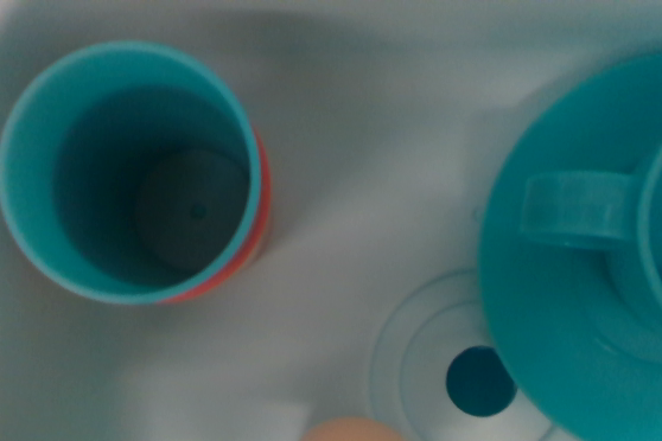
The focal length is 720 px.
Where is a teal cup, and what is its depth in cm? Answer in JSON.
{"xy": [132, 172], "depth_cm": 15.9}
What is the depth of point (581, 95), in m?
0.17
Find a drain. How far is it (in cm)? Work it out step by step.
Position in the image: (481, 381)
Endpoints: (460, 354), (496, 414)
Apparent size = √((496 − 460)² + (414 − 354)²) = 70 px
Real size ≈ 1.8 cm
Depth = focal length × real size / apparent size = 720 × 1.8 / 70 = 18.5 cm
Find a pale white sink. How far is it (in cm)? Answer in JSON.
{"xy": [339, 154], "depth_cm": 18.2}
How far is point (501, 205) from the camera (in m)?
0.17
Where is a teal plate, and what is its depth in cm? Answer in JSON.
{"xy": [541, 345], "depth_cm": 17.6}
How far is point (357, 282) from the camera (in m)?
0.18
